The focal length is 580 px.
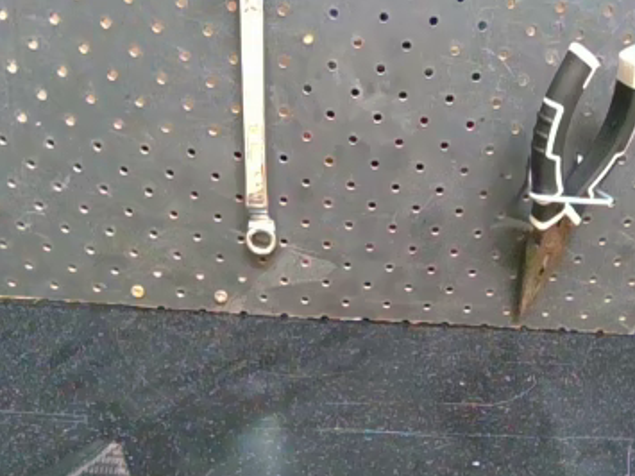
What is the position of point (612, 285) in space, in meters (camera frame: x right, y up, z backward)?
(0.189, -0.030, -0.349)

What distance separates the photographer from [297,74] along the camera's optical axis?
321 mm

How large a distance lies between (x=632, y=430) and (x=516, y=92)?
19.5cm

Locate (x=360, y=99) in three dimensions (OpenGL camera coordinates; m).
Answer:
(0.025, 0.076, -0.323)

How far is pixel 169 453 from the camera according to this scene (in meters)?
0.287

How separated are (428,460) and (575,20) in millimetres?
239

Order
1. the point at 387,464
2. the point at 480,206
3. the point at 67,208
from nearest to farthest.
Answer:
the point at 387,464
the point at 480,206
the point at 67,208

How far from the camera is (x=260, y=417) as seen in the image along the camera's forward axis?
0.306m

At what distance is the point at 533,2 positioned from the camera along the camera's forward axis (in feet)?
0.958

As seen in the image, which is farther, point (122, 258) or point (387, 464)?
point (122, 258)

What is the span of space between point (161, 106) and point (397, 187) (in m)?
0.139

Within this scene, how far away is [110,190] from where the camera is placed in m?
0.362

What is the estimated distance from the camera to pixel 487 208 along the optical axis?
1.110 feet

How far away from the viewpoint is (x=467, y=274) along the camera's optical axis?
35.7cm

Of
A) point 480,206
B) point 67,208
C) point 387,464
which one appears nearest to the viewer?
point 387,464

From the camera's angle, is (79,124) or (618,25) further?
(79,124)

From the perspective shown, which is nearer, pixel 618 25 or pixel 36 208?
pixel 618 25

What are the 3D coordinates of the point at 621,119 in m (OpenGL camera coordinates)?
(0.156, 0.061, -0.281)

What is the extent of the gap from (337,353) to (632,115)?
0.691 feet

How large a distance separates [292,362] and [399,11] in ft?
0.666

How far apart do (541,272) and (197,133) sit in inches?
8.70

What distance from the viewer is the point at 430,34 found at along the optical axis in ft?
1.000

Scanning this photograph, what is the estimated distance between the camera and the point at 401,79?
0.316m
